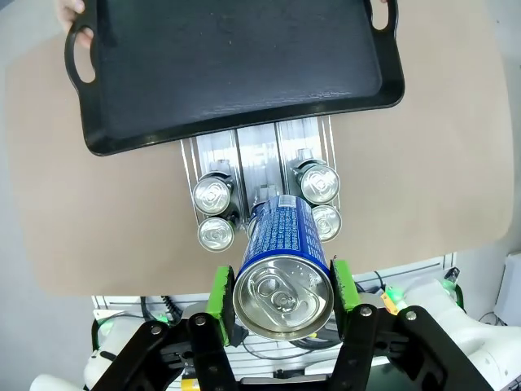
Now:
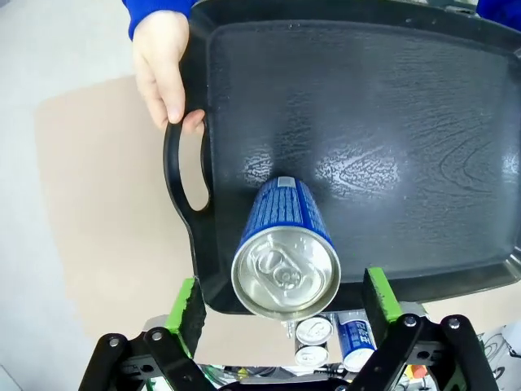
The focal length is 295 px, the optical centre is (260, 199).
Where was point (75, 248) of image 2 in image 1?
[26, 179]
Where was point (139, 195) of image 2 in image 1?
[77, 115]
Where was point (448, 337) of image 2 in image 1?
on the gripper
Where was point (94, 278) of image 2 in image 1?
[39, 207]
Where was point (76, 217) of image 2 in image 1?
[28, 149]
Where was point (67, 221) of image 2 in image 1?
[22, 155]
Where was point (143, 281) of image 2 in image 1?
[78, 200]
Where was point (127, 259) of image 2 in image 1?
[65, 180]
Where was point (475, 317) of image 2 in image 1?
[428, 230]
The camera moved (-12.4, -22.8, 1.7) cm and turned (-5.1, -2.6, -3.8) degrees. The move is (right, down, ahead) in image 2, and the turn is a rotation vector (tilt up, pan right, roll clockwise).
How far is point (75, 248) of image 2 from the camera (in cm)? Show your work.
Same point in image 1: (26, 179)
Lens distortion: too large to triangulate
Depth ≈ 52.6 cm
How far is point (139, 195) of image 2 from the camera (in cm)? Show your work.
Same point in image 1: (77, 115)
Lens distortion: too large to triangulate
Depth ≈ 48.1 cm
